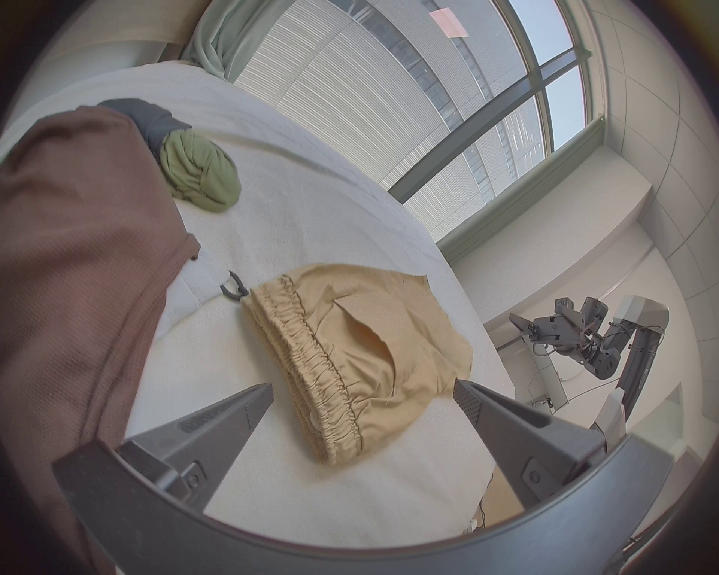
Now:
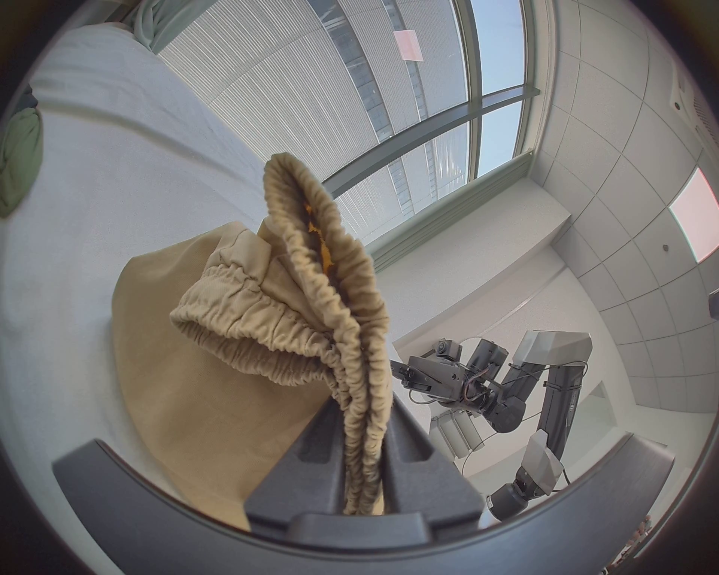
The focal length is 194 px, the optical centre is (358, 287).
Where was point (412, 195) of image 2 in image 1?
[492, 176]
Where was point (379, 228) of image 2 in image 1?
[463, 213]
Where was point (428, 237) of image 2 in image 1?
[513, 217]
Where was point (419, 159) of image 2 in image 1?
[492, 138]
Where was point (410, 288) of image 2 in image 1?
[498, 271]
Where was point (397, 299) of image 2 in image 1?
[484, 282]
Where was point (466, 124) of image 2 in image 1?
[532, 98]
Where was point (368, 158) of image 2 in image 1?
[445, 146]
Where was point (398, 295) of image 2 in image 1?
[485, 278]
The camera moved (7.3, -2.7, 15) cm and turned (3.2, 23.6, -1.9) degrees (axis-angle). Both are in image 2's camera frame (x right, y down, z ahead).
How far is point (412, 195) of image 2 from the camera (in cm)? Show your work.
Match in image 1: (492, 176)
Lens distortion: too large to triangulate
Estimated depth ≈ 170.7 cm
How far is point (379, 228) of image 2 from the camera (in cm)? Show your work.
Match in image 1: (463, 213)
Lens distortion: too large to triangulate
Estimated depth ≈ 188.4 cm
